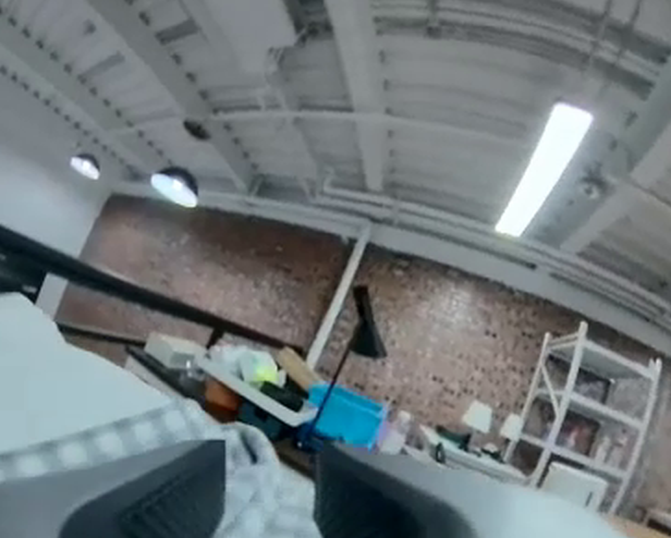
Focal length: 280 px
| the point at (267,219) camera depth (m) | 3.72 |
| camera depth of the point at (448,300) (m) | 2.88 |
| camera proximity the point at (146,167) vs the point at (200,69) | point at (200,69) |
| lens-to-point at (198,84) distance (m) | 2.47 |
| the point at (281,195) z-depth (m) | 3.84 |
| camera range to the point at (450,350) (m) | 2.69 |
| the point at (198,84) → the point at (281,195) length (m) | 1.77 |
